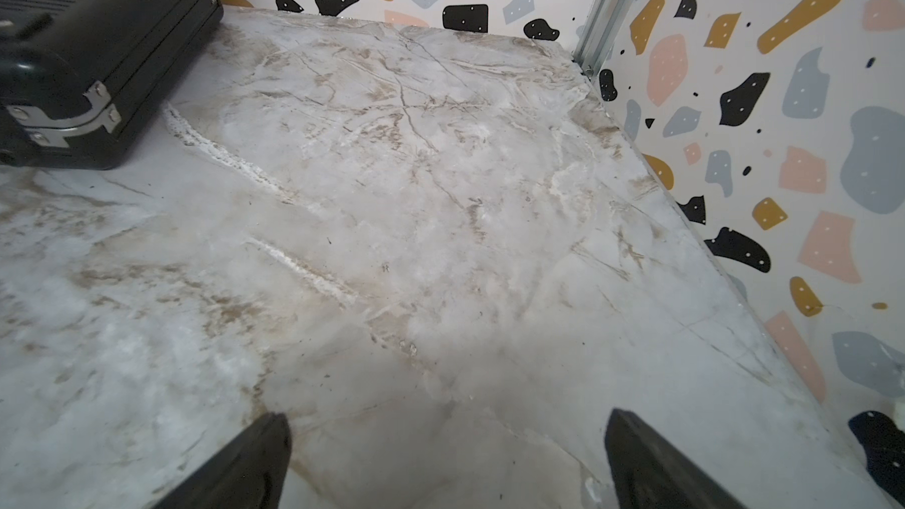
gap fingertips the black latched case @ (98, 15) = 25.9 cm.
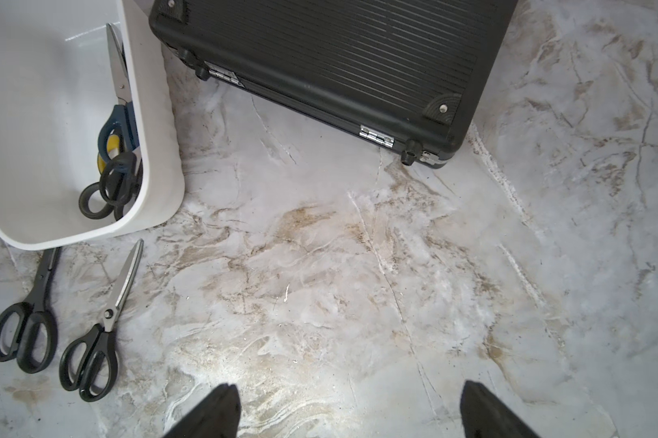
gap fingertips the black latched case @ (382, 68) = 22.4 cm.
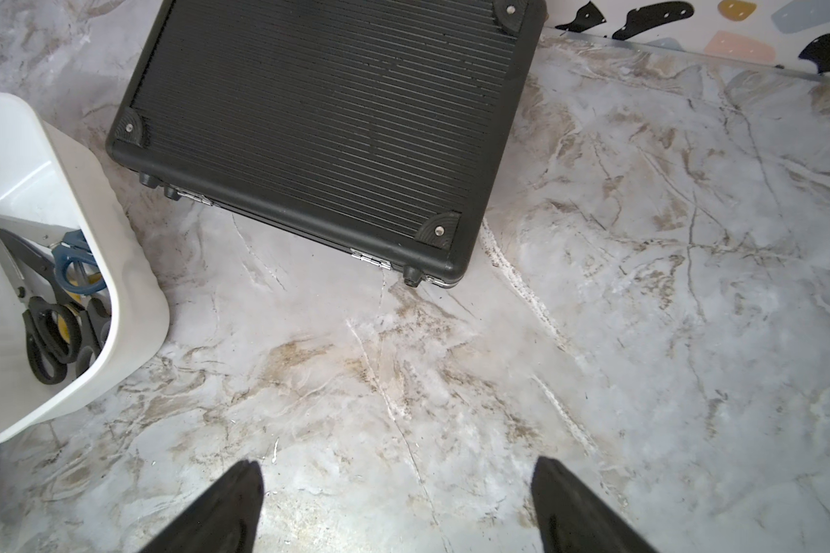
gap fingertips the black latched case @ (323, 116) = 22.9 cm.
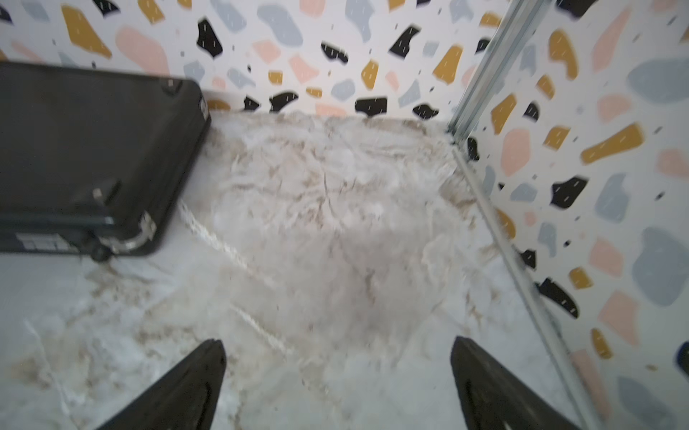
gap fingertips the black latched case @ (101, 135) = 29.4 cm.
